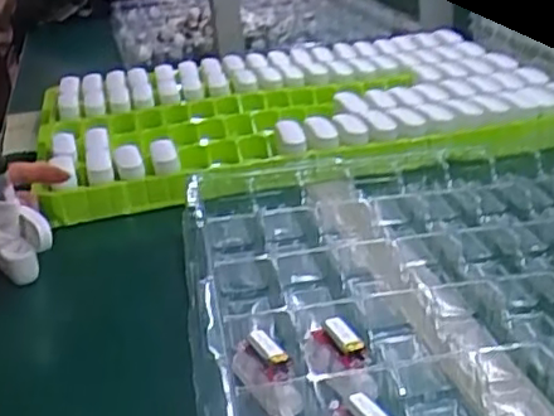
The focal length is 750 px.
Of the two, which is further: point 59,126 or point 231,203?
point 59,126

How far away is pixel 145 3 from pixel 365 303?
934 millimetres

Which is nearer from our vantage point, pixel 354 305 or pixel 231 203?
pixel 354 305

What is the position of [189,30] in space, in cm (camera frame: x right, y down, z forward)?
(-11.9, -24.0, 101.4)

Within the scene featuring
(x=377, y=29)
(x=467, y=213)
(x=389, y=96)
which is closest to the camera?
(x=467, y=213)

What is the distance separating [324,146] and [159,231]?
0.166 meters

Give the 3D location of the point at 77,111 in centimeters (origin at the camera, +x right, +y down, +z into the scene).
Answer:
(-23.0, -11.1, 86.6)

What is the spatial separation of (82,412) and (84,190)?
0.188m

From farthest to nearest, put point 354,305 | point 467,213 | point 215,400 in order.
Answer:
point 467,213 > point 354,305 > point 215,400

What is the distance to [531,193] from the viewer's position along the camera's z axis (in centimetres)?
59.4

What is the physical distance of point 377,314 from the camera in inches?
18.52

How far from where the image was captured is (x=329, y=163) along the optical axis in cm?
64.3

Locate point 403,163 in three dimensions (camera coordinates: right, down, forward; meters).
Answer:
(0.110, -0.039, 0.651)

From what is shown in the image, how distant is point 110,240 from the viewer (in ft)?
2.148

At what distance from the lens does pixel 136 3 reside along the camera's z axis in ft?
4.229

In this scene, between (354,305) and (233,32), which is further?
(233,32)

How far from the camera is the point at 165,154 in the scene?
2.227ft

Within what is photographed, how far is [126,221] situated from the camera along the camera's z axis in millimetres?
654

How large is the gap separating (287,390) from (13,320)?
30.8 cm

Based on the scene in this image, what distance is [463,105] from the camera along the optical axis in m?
0.728

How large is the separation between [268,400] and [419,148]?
0.335 m

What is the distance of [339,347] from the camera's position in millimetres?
426

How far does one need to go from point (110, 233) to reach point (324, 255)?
0.224 m
